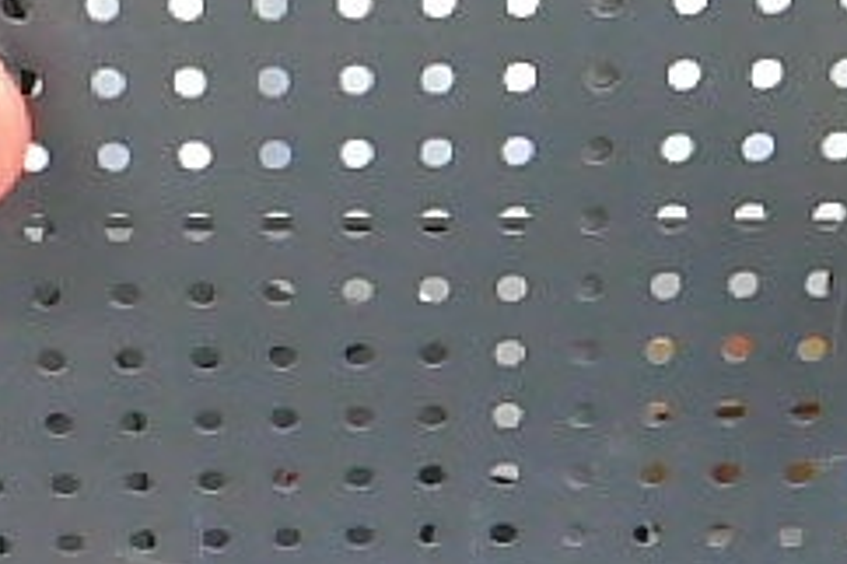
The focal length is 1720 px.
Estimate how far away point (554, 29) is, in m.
0.328
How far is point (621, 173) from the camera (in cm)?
34.2
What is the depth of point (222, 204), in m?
0.344
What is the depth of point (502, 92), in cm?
33.4
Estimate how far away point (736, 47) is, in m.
0.329
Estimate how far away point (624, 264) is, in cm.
35.1
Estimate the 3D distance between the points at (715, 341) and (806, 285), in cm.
2.2
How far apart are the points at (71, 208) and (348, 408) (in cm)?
7.3
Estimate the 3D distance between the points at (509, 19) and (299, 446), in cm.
10.6
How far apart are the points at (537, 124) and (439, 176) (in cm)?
2.2
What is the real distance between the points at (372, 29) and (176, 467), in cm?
10.9
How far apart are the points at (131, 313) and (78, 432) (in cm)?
3.2
